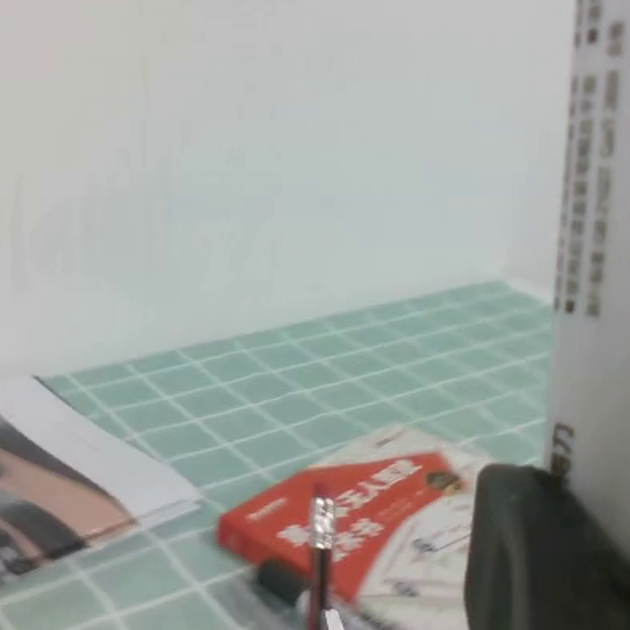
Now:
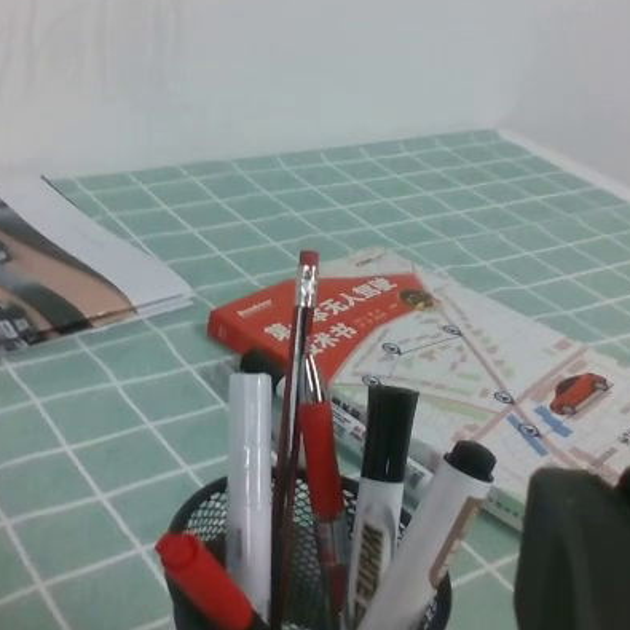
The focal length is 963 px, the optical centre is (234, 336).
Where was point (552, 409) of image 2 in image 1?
hidden
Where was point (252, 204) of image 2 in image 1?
[258, 385]
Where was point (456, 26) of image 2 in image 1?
[451, 184]
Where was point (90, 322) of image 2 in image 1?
[85, 542]
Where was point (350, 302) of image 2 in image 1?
[371, 492]
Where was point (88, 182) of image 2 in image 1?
[82, 377]
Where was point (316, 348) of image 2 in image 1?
[339, 552]
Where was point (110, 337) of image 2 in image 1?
[109, 556]
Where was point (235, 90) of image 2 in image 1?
[230, 268]
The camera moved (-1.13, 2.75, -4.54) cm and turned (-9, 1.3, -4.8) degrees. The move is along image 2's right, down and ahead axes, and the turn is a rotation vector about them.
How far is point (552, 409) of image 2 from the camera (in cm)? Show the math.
In image 1: hidden, so can't triangulate
Depth ≈ 51.6 cm
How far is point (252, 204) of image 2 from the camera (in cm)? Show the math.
In image 1: (258, 385)
Lens distortion: small
Without the rotation = (258, 385) rotated by (9, -1.3, 4.8) degrees = (238, 234)
Shift in y = 234 - 204 = 30 px
Pixels from centre = 234 - 336 = -102 px
Depth = (focal length · move down - pixels from centre · move ahead) / shift = (963 · 2.75 - (-102) · (-4.54)) / 30 = (2648.25 - 463.08) / 30 = 2185.17 / 30 = 72.8 cm
